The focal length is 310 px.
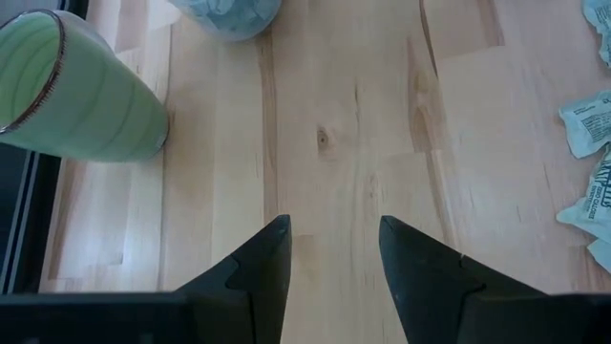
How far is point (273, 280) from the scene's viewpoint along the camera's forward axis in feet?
0.245

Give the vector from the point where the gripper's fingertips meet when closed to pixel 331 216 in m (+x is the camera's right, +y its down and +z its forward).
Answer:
(0.005, 0.008, 0.099)

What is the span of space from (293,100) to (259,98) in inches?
1.21

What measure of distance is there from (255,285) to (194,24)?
1.008 feet

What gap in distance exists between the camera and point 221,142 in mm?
253

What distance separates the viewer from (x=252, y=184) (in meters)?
0.234

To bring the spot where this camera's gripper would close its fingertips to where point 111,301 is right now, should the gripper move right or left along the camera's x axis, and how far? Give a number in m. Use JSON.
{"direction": "left", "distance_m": 0.032}

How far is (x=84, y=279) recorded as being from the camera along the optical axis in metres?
0.265

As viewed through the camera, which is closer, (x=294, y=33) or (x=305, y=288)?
(x=305, y=288)

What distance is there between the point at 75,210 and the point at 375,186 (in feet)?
0.910

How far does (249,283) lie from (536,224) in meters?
0.175

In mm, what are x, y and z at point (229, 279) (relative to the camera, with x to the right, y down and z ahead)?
(-16, 21, 63)

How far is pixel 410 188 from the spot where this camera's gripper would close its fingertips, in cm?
10.3

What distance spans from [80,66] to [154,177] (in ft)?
0.345

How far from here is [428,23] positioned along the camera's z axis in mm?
220

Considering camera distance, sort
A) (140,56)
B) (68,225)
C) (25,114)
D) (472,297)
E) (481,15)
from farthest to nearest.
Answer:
(140,56)
(68,225)
(481,15)
(25,114)
(472,297)

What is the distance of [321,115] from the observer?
22.9 cm

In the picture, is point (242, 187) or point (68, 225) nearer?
point (242, 187)

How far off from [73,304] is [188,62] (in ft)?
0.960

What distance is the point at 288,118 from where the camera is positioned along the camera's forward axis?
0.780 ft

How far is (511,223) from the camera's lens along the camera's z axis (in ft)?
0.570

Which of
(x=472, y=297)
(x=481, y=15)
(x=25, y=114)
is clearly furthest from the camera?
(x=481, y=15)

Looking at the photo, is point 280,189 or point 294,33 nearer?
point 280,189

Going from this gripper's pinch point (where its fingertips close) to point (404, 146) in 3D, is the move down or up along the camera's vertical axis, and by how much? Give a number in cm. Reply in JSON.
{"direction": "up", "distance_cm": 3.8}

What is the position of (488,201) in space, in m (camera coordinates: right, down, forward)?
(0.105, 0.015, 0.180)

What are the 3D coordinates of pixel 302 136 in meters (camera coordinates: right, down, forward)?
(-0.005, -0.029, 0.230)

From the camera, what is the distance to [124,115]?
21.9cm
